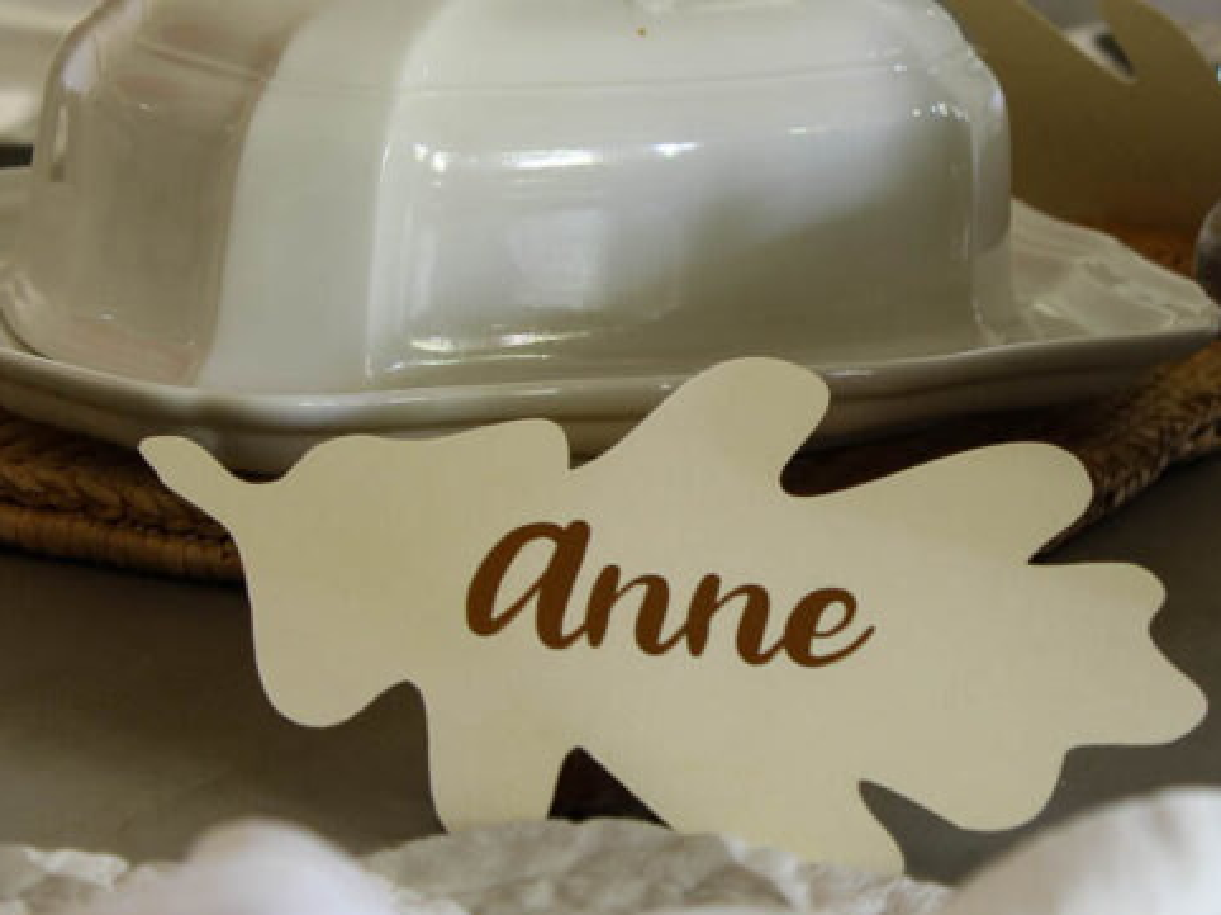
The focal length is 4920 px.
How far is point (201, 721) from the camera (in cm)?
63.8
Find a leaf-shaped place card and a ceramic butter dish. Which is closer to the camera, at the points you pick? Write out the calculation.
Leaf-shaped place card: pixel (705, 619), depth ≈ 61.9 cm
Ceramic butter dish: pixel (510, 143), depth ≈ 68.9 cm
Compare the depths: 61.9 < 68.9
Answer: leaf-shaped place card
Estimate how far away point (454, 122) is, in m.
0.69
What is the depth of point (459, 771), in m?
0.61
